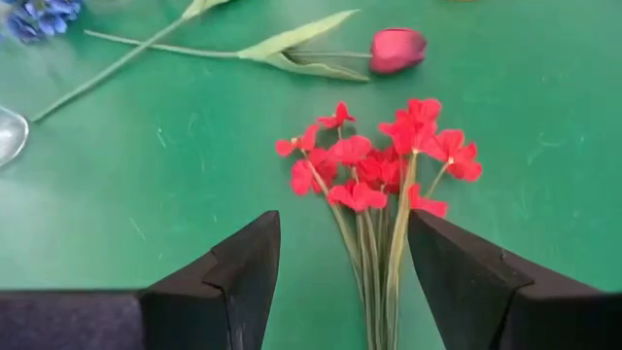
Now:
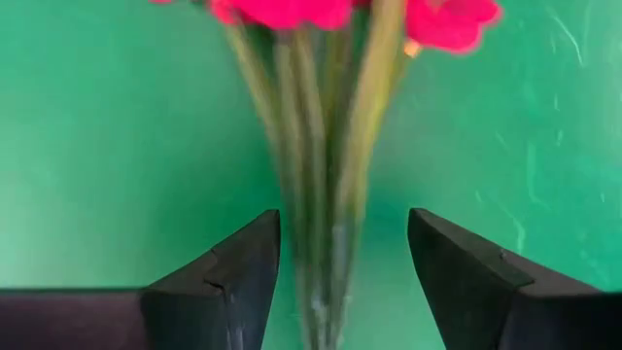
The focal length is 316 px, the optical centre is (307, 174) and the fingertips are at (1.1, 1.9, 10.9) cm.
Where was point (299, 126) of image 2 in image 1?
[366, 251]
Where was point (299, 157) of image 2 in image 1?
[366, 266]
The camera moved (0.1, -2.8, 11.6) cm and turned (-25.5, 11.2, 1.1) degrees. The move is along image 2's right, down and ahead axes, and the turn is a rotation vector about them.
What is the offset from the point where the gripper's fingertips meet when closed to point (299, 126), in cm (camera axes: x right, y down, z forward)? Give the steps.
In image 1: (366, 251)
Lens distortion: small, but the point shifts too little to triangulate reliably
Estimated depth: about 10.0 cm
Right of the camera = (x - centre x) * depth / focal length = (299 - 307) * 10.0 / 316 = -0.3 cm
Down from the camera = (y - centre y) * depth / focal length = (126 - 174) * 10.0 / 316 = -1.5 cm
From the fingertips = (right, down, depth) - fingertips = (-0.3, -1.5, 10.0) - (1.1, 1.9, 10.9) = (-1.4, -3.4, -0.9) cm
Between the fingers? no
